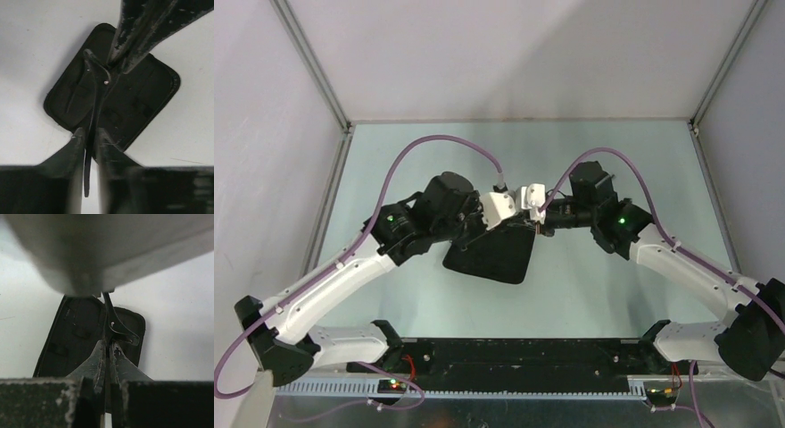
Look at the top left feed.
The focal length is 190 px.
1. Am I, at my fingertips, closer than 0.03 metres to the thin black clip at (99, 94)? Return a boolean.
False
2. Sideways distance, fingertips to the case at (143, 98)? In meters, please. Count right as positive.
0.090
